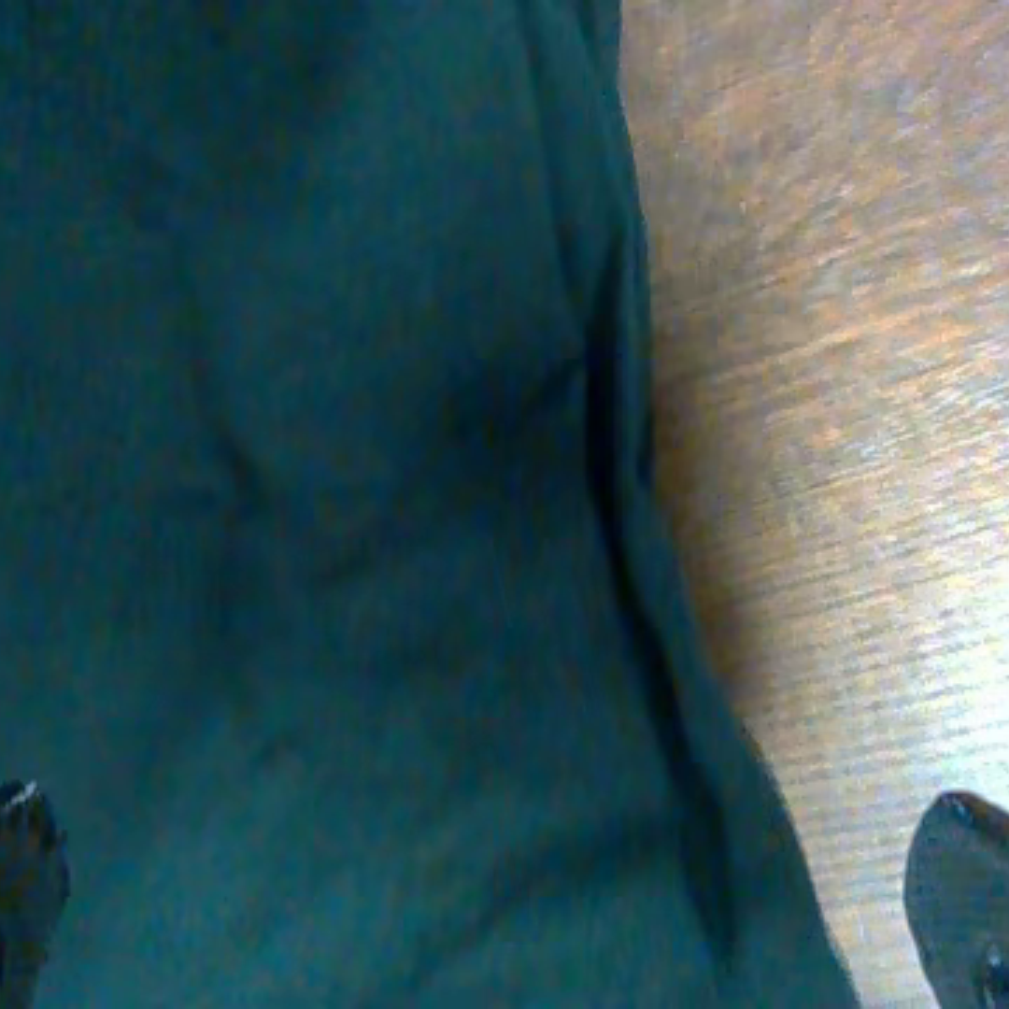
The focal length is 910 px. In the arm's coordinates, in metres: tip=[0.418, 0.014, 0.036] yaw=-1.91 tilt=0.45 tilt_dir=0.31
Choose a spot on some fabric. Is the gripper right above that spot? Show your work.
Fabric: pixel (130, 500)
Spot straight below the gripper: (569, 712)
Error right in the picture: about -0.079 m
Error up in the picture: about 0.031 m
Picture right, in the arm's axes = (cos(yaw), sin(yaw)) = (cos(-1.91), sin(-1.91)) = (-0.333, -0.943)
Picture up, in the arm's axes = (-sin(yaw), cos(yaw)) = (0.943, -0.333)
Move = error right * picture right + error up * picture up = -0.079 * (-0.333, -0.943) + 0.031 * (0.943, -0.333) = (0.056, 0.064) m
New position = tip + move = (0.418, 0.014) + (0.056, 0.064) = (0.474, 0.078) m
Distance to move = sqrt(0.056^2 + 0.064^2) = 0.085 m
Lined up (within 0.02 m)? 0.085 >= 0.02, so no
